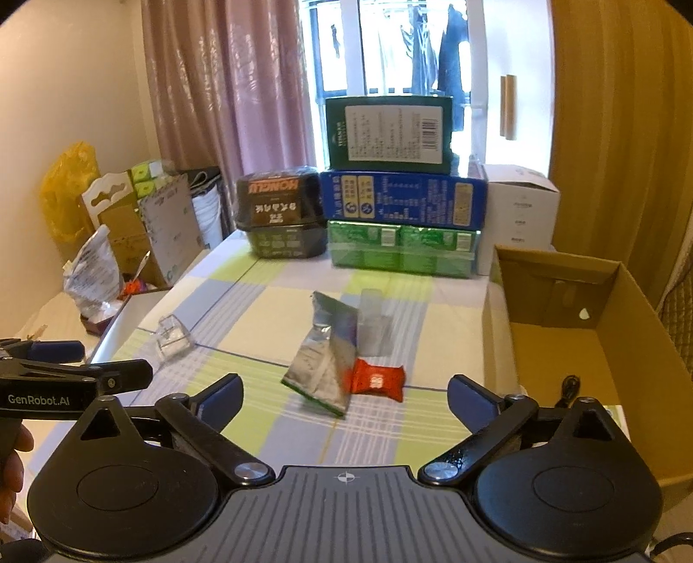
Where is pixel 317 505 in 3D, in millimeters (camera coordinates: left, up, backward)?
(5, -36, -48)

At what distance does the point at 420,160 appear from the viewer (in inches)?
17.80

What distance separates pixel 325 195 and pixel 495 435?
517 millimetres

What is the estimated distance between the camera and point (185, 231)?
4.240 ft

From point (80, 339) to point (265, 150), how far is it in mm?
1222

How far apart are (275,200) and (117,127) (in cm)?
163.3

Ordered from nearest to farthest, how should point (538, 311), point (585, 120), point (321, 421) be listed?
point (321, 421) → point (538, 311) → point (585, 120)

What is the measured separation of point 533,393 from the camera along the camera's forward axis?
0.342 m

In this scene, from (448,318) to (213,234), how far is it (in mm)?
1422

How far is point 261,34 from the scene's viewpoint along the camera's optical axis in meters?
1.092

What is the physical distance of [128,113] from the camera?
1.377 metres

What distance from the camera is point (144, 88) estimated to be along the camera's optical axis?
53.90 inches

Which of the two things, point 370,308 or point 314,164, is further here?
point 314,164

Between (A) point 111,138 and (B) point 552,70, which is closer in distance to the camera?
(B) point 552,70

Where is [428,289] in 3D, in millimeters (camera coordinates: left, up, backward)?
(-138, 19, -534)

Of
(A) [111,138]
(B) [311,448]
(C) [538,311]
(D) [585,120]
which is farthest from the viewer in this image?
(A) [111,138]

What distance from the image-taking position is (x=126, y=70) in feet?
4.037

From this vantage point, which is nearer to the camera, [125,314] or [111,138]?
[125,314]

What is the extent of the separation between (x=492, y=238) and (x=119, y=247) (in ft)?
4.191

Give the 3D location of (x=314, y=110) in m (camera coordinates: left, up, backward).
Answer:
(0.145, 0.882, -1.319)

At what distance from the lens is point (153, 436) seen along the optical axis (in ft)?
0.245

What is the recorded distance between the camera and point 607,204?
0.539m

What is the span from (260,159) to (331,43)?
2.361 ft
